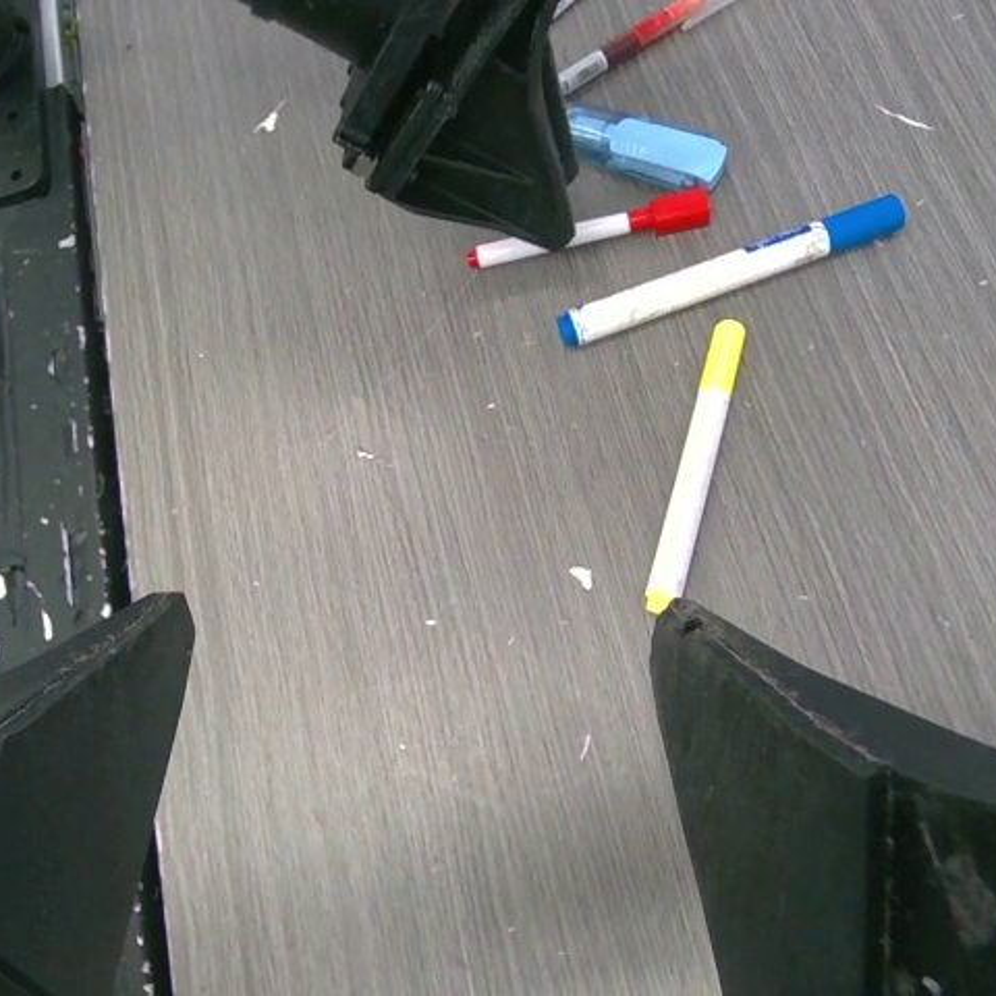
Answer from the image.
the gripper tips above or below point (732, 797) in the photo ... above
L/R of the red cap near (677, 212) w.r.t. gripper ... right
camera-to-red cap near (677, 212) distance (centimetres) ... 38
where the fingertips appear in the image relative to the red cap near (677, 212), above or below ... below
